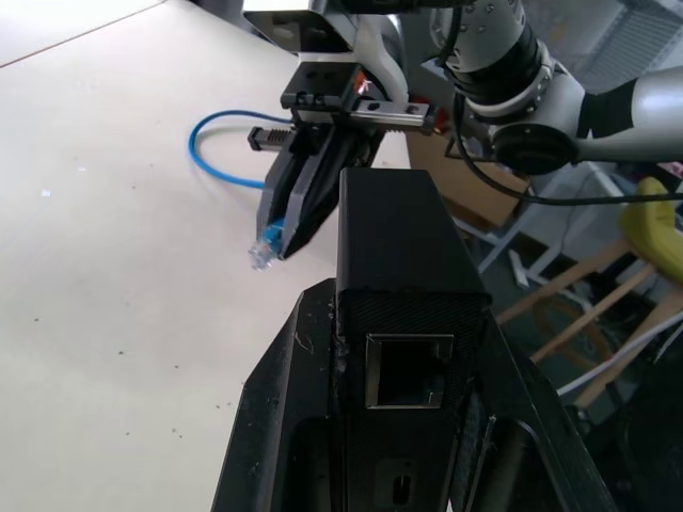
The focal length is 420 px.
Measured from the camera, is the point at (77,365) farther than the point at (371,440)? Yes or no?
Yes.
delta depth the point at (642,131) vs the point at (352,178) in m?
0.189 metres.
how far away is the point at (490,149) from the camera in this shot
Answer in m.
0.356 metres.
